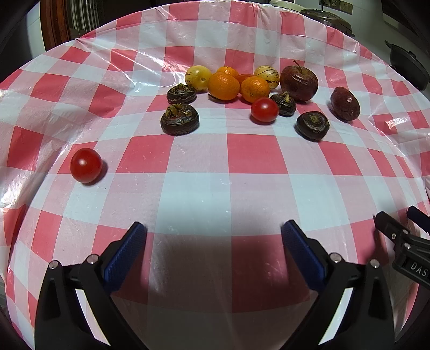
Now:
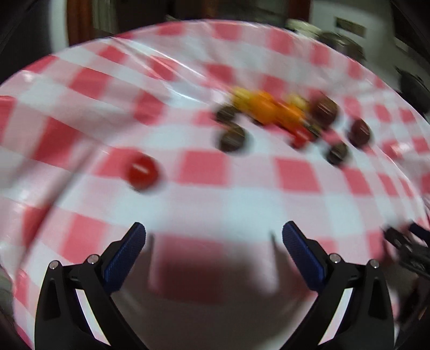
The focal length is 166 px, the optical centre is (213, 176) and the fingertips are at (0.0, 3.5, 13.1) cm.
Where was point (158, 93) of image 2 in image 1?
[118, 85]
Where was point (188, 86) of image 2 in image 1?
[149, 73]
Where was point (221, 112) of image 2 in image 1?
[171, 92]
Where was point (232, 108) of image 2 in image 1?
[186, 87]
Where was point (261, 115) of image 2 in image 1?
[219, 90]
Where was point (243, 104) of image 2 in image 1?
[202, 82]
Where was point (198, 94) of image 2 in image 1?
[158, 79]
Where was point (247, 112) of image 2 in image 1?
[207, 90]
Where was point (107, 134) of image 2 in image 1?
[68, 133]
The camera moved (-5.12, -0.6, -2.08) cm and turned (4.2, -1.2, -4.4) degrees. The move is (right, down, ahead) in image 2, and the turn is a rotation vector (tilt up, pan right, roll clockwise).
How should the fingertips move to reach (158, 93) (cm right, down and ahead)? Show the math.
Match in image 1: (118, 85)
Lens distortion: too large to triangulate
Depth by eye ≈ 25.4 cm
Right of the camera ≈ -9.8 cm
Down from the camera ≈ -14.6 cm
Offset = (right, down, depth) − fingertips = (-9.8, -14.6, 25.4) − (0.0, 3.5, 13.1) = (-9.8, -18.1, 12.3) cm
Between the fingers? no
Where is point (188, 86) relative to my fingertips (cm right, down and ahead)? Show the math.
Match in image 1: (149, 73)
Lens distortion: too large to triangulate
Depth by eye ≈ 28.0 cm
Right of the camera ≈ -4.8 cm
Down from the camera ≈ -17.3 cm
Offset = (right, down, depth) − fingertips = (-4.8, -17.3, 28.0) − (0.0, 3.5, 13.1) = (-4.8, -20.8, 14.9) cm
Between the fingers? no
